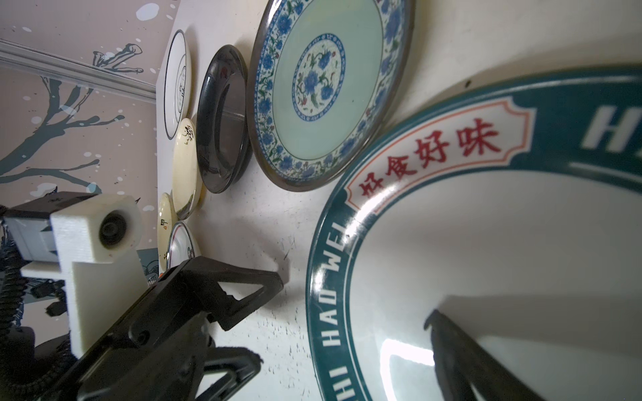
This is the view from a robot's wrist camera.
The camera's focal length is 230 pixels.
Question: The lettered plate at (480, 220): left or right of the hand?
A: right
B: left
Answer: A

Question: Is the blue-patterned dish at (331, 50) less than 9 cm from the gripper's fingertips?
A: No
B: Yes
Answer: A

Question: For the tool to point directly at the lettered plate at (480, 220), does it move up or down in the camera picture?
A: up
B: down
Answer: A

